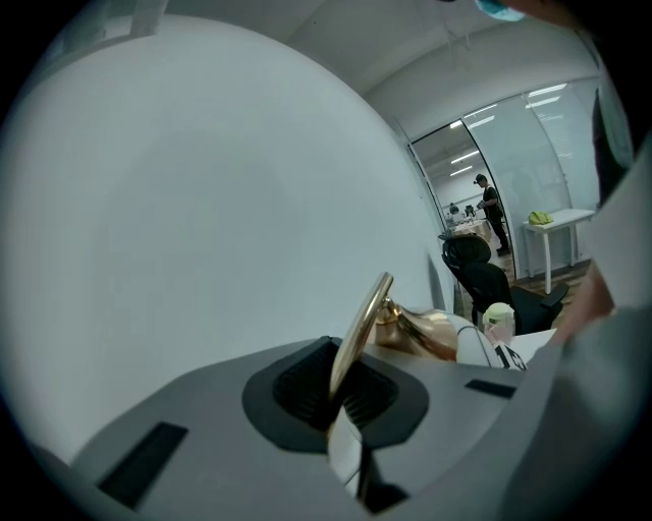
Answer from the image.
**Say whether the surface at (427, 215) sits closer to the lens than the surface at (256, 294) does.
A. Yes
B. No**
B

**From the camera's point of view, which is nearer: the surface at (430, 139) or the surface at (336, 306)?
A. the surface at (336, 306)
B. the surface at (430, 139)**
A

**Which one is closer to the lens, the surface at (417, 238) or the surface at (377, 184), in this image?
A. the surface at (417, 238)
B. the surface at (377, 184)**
B

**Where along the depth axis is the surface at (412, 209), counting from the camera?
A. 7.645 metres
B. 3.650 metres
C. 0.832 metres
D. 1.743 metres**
C

